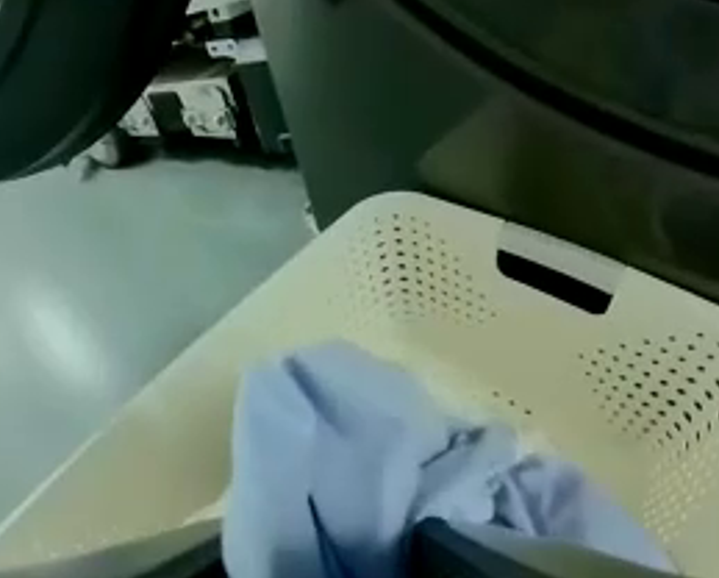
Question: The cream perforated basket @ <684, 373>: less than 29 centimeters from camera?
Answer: Yes.

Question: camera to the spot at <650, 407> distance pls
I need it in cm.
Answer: Depth: 20.7 centimeters.

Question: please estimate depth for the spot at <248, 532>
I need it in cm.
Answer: About 7.6 centimeters.

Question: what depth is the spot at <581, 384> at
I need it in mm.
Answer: Somewhere near 236 millimeters.

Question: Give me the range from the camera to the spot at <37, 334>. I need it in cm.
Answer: About 46.8 centimeters.

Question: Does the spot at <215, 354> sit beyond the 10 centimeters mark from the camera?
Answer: Yes.

